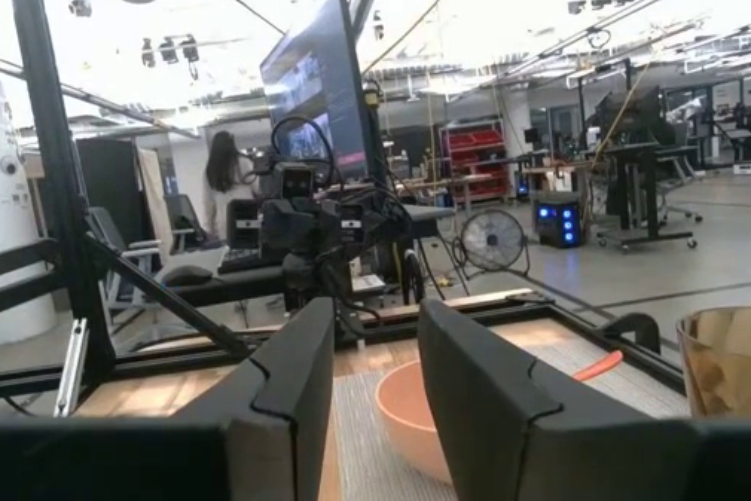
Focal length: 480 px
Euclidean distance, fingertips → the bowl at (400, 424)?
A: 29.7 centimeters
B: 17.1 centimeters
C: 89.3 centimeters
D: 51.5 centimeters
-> A
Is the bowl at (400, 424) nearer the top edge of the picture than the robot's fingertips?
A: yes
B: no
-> B
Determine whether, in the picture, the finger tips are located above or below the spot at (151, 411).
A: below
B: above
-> B
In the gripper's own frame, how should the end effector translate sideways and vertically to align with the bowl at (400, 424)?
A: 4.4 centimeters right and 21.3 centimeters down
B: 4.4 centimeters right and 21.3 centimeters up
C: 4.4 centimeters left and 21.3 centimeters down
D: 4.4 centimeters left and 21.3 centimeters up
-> A
